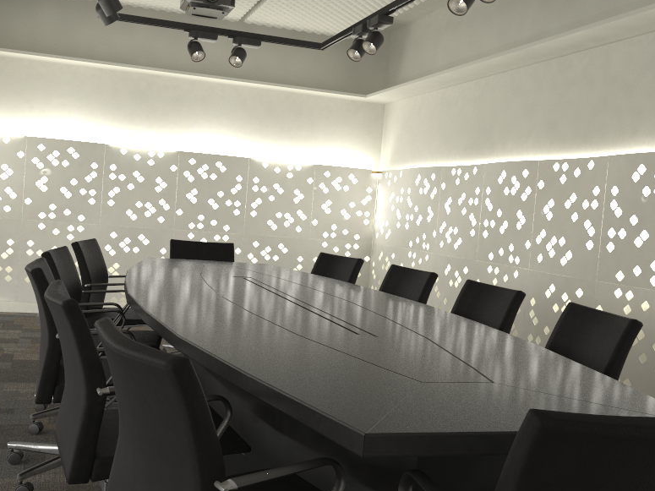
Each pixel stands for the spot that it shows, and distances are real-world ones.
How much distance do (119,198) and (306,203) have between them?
5.23ft

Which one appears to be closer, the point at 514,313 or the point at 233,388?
the point at 233,388

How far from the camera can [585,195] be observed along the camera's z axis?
162 inches

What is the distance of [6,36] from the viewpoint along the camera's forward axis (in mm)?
5764

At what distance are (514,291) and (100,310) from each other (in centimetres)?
163

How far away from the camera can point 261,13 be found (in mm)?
5775

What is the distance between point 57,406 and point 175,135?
3263mm

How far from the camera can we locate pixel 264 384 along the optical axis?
1.50 metres

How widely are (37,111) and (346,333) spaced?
456cm

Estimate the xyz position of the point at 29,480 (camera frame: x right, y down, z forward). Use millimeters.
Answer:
(-1032, 813, 2546)

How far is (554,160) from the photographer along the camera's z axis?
439cm

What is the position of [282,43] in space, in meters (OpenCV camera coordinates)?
(-0.29, -1.30, 4.83)

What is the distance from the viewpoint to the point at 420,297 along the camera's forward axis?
362 cm

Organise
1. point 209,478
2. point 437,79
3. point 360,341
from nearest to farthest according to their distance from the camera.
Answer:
point 209,478, point 360,341, point 437,79

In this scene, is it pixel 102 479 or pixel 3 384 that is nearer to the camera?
pixel 102 479

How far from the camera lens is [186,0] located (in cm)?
480

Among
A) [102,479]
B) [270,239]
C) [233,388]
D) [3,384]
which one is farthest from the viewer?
[270,239]

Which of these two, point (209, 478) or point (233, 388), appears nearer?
point (209, 478)

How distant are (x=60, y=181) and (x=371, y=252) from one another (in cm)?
274

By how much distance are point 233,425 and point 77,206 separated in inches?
158

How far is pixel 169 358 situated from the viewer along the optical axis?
121cm

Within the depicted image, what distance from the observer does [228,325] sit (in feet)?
7.09

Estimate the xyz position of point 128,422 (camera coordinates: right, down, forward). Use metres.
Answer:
(-0.39, 0.34, 1.43)
